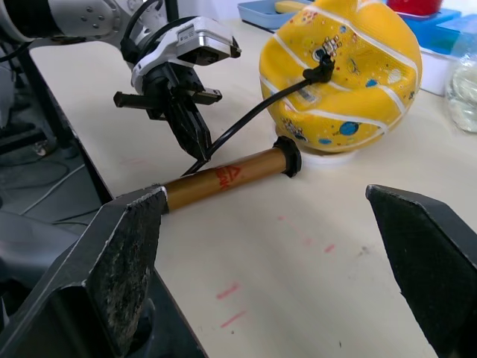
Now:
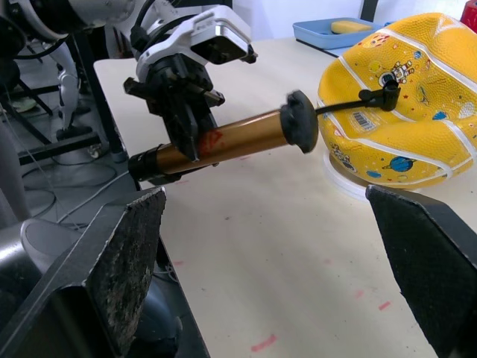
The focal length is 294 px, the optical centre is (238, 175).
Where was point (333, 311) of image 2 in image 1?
[289, 259]
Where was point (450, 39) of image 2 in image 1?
[371, 15]
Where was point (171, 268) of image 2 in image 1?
hidden
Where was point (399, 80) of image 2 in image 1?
[330, 53]
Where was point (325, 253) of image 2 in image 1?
[279, 212]
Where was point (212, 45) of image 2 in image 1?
moved
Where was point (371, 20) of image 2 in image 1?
out of view
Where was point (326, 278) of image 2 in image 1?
[281, 233]
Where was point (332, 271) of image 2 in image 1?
[286, 227]
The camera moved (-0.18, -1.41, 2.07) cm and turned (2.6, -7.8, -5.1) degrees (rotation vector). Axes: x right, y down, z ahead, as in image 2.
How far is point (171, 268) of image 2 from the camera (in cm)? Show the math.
Match in image 1: hidden, so can't triangulate
Depth: about 25.6 cm
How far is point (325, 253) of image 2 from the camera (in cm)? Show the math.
Match in image 1: (279, 212)
Lens distortion: small
With the camera's turn undone = (279, 212) rotated by (-2.6, 7.8, 5.1) degrees = (317, 232)
Disparity in y = 232 - 253 = -21 px
Pixels from centre = 232 - 175 = 57 px
Depth = (focal length * move down - pixels from centre * move ahead) / disparity = (294 * (-1.41) - 57 * 2.07) / (-21) = (-414.54 - 117.99) / (-21) = -532.53 / (-21) = 25.4 cm
